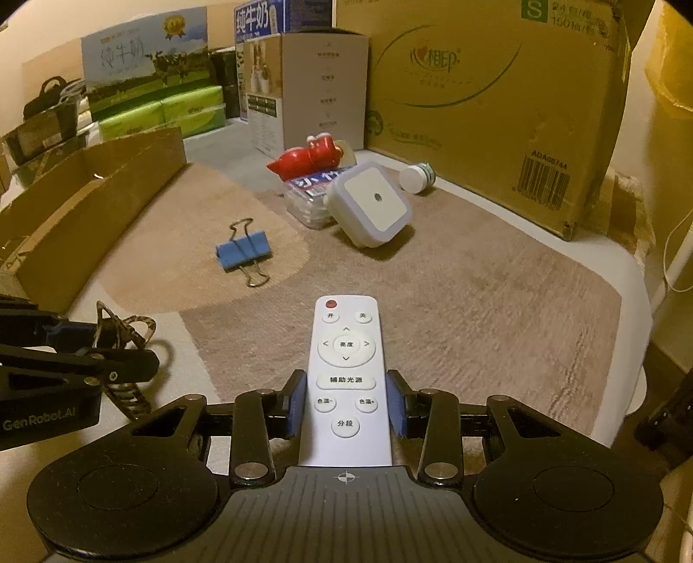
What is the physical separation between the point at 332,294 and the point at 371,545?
18.7 cm

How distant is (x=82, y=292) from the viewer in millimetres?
214

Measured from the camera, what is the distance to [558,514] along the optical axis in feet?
0.12

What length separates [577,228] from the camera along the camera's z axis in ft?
1.00

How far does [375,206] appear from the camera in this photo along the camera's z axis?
244 millimetres

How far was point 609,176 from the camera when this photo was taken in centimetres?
50.1

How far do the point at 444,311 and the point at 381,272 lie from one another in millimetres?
56

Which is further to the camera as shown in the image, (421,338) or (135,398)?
(421,338)

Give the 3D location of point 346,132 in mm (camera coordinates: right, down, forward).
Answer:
(1, -234, 413)

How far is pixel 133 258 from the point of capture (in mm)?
248

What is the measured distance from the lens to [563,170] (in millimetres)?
251

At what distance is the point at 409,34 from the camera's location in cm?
29.1

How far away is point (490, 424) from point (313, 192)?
0.784 feet

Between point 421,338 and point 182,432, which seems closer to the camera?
point 182,432

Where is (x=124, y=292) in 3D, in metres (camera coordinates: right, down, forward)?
(-0.177, -0.005, 0.216)

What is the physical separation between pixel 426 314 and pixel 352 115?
0.33m

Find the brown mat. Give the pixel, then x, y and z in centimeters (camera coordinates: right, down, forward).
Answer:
(477, 303), at (9.3, 0.3, 21.6)

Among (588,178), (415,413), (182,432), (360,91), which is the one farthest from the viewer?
(360,91)
